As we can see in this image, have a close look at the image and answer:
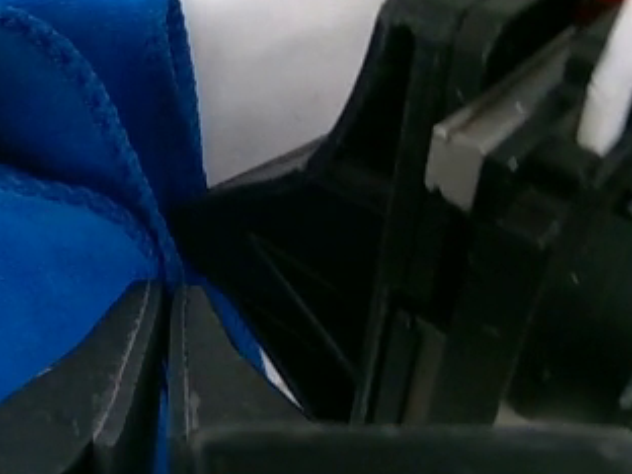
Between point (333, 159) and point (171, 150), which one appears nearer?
point (333, 159)

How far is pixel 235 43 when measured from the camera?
19.0cm

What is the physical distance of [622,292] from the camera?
0.119m

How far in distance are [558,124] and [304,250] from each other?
55mm

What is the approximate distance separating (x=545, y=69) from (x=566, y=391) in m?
0.049

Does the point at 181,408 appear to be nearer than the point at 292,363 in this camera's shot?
Yes

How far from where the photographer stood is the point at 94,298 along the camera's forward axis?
0.171 meters

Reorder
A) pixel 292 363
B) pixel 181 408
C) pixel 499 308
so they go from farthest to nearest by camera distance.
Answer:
pixel 292 363, pixel 499 308, pixel 181 408

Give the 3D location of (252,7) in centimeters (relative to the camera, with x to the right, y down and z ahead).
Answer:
(-1.5, -5.5, 18.7)

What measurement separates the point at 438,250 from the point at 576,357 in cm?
2.8

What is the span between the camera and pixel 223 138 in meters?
0.198

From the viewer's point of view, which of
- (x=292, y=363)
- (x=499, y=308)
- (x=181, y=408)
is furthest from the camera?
(x=292, y=363)

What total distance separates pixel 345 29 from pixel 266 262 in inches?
2.74

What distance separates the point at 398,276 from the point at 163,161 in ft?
0.254

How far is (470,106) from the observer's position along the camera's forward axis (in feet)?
0.348

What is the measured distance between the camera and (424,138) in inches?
4.31

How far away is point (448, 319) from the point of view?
0.124m

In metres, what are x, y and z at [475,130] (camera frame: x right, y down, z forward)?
(0.020, -0.013, 0.104)

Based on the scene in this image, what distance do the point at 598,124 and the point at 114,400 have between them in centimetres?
6.9

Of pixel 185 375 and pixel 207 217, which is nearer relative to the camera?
pixel 185 375

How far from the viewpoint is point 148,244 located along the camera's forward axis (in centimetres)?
15.3

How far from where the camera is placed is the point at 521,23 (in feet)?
0.342

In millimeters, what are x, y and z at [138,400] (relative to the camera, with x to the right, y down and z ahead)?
(-20, 19, 91)
